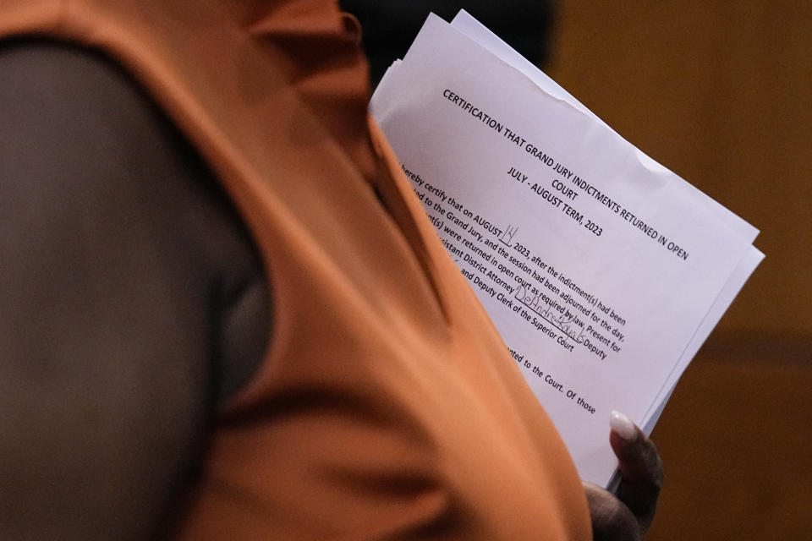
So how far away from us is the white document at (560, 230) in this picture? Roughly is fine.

25 inches

